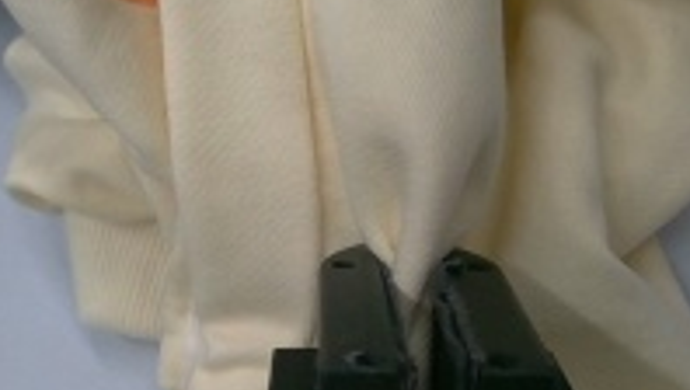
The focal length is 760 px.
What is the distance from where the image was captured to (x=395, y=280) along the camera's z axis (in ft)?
0.304

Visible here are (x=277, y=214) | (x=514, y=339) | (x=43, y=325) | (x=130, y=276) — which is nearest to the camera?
(x=514, y=339)

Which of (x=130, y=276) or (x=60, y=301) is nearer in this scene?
(x=130, y=276)

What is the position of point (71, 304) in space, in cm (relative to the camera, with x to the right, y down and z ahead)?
(-6.2, 2.5, 16.9)

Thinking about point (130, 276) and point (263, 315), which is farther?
point (130, 276)

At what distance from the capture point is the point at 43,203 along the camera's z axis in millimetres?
146

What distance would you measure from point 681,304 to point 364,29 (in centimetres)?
7.8

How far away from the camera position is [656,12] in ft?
0.362

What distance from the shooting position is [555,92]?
107 mm

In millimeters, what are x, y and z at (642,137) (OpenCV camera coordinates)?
(43, -8, 110)

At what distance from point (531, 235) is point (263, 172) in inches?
1.42

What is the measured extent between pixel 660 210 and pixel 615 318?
25 mm

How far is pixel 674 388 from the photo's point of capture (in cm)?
9.7

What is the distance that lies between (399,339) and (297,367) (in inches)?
0.50

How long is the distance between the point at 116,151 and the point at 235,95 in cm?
4.6

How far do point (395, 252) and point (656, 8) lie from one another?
53mm

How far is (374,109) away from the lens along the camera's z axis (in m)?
0.090

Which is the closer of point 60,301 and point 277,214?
point 277,214

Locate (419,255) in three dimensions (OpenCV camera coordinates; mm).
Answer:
(9, 8, 92)

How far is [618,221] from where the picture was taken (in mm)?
113

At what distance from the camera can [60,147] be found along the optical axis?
139mm

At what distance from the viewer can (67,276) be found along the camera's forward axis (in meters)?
0.173

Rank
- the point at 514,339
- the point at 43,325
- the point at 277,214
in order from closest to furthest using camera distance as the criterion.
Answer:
1. the point at 514,339
2. the point at 277,214
3. the point at 43,325
